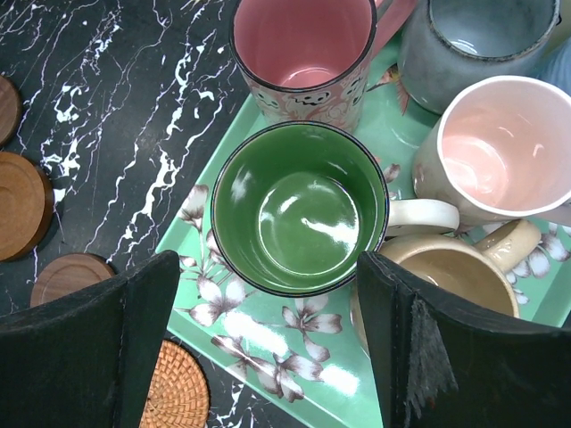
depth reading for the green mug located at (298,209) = 298 mm.
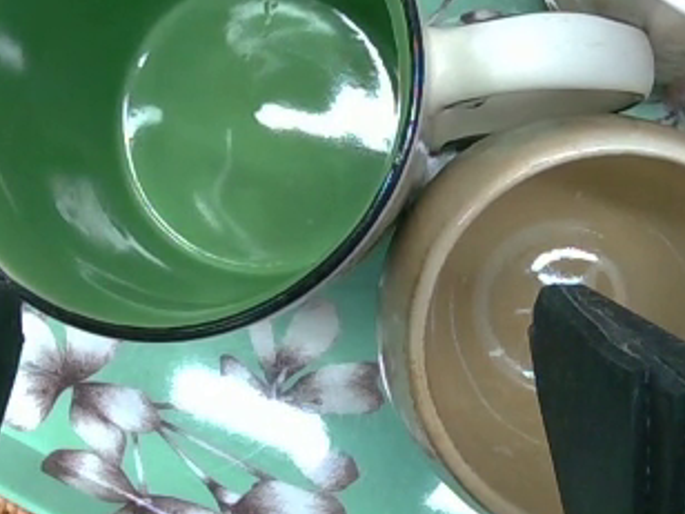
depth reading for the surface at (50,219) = 199 mm.
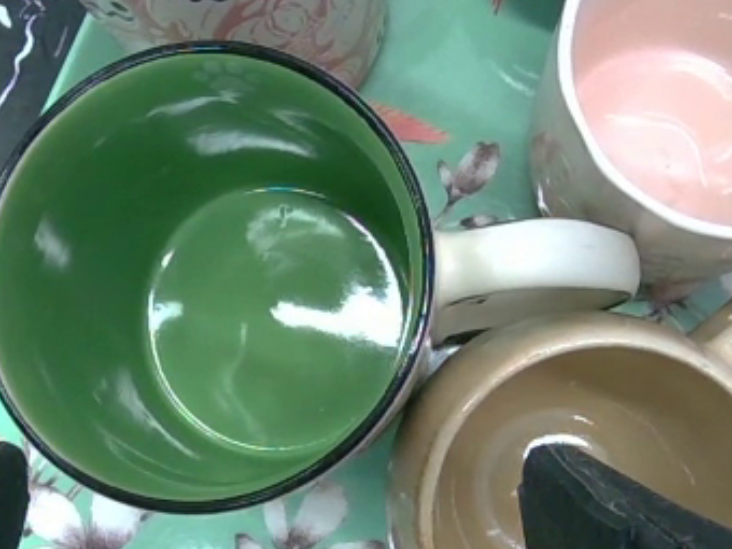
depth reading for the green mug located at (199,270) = 281 mm.
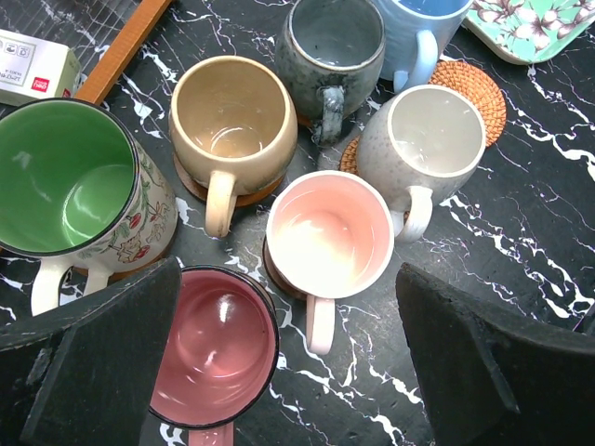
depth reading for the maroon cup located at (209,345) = 308 mm.
